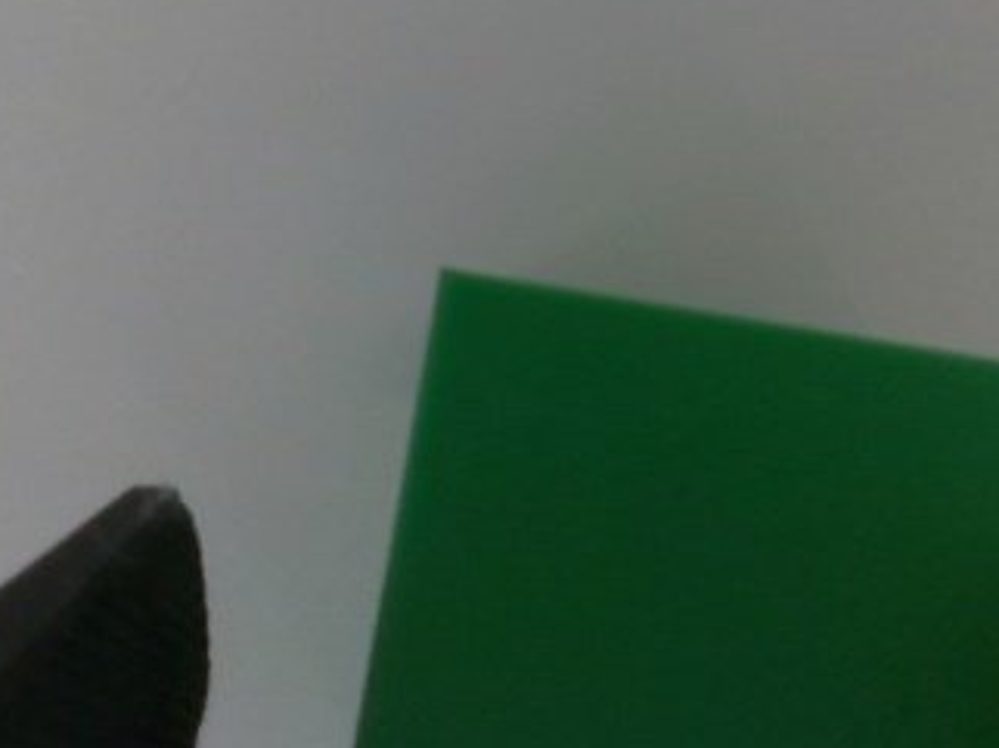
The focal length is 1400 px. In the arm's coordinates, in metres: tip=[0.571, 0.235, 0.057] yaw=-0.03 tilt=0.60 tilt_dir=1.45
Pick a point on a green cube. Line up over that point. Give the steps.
Green cube: at (712, 529)
Going straight down, the gripper lands at: (622, 602)
Offset right in the image ≈ 0.007 m
Offset up in the image ≈ 0.005 m
Image right, in the arm's axes = (cos(yaw), sin(yaw)) = (cos(-0.03), sin(-0.03)) = (1.000, -0.030)
Image up, in the arm's axes = (-sin(yaw), cos(yaw)) = (0.030, 1.000)
Move = offset right * image right + offset up * image up = 0.007 * (1.000, -0.030) + 0.005 * (0.030, 1.000) = (0.007, 0.005) m
New position = tip + move = (0.571, 0.235) + (0.007, 0.005) = (0.578, 0.240) m
Distance to move = sqrt(0.007^2 + 0.005^2) = 0.009 m
Already lined up (within 0.02 m)? 0.009 < 0.02, so yes
